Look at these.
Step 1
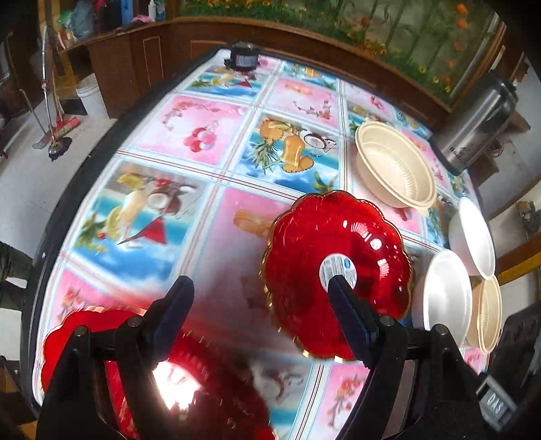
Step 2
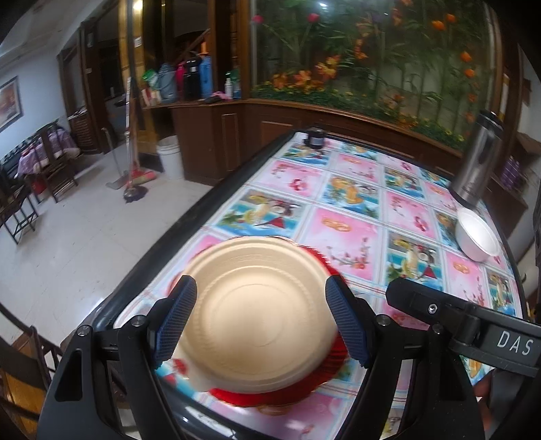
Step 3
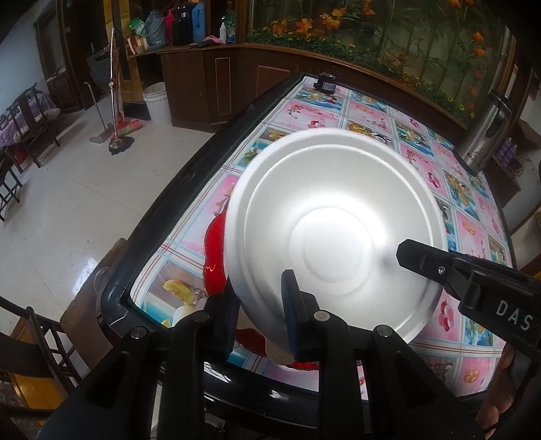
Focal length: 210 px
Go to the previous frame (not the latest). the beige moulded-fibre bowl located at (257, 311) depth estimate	0.20 m
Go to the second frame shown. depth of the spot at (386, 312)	0.23 m
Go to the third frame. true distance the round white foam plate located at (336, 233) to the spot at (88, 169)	1.99 m
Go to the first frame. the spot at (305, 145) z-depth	0.27 m
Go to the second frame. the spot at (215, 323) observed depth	0.19 m
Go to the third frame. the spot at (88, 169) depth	1.25 m
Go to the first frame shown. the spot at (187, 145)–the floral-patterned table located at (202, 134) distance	0.03 m
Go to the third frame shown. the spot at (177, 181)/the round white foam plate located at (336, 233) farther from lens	The spot at (177, 181)
